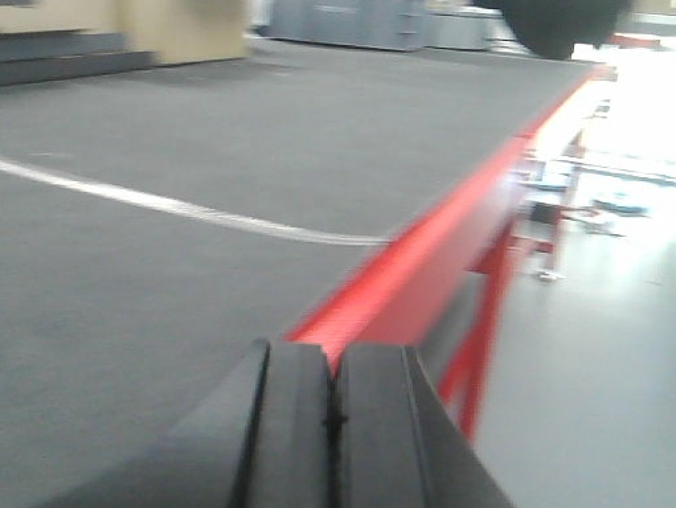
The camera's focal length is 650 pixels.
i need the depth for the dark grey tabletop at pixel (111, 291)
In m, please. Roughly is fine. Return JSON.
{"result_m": 0.46}
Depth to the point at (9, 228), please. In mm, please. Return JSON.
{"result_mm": 551}
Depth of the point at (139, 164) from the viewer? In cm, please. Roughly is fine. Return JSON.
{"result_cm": 77}
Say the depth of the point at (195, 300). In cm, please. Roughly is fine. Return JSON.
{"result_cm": 45}
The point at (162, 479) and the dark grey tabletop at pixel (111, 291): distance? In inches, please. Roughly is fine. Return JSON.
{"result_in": 16}
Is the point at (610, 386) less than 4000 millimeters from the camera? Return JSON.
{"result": true}
